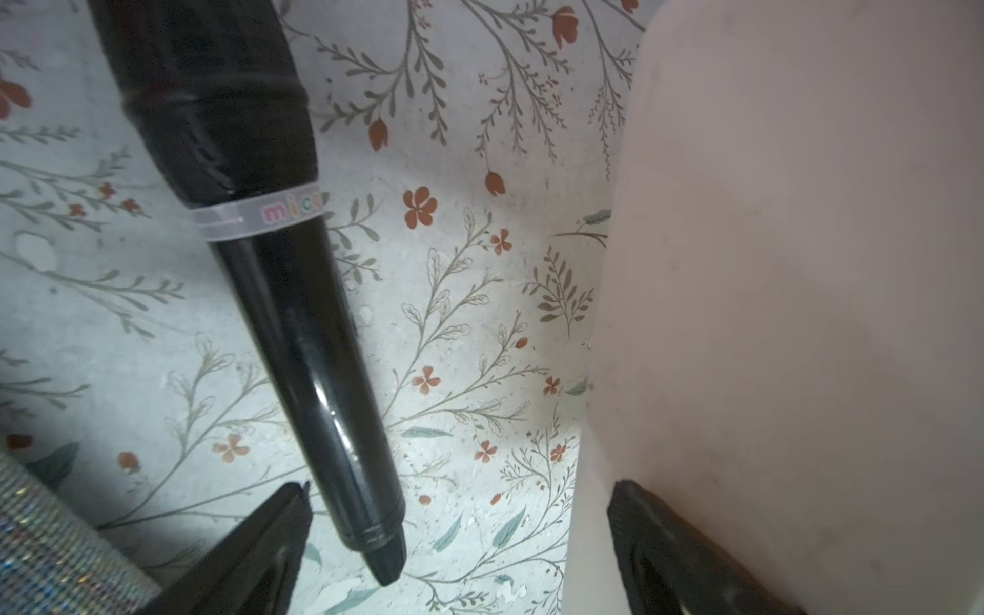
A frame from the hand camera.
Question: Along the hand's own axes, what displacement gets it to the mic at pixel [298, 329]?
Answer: left by 0.055 meters; up by 0.031 meters; forward by 0.034 meters

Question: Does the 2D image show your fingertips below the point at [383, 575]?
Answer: no

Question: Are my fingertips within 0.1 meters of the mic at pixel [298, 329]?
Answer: yes

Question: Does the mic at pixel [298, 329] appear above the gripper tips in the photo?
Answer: yes

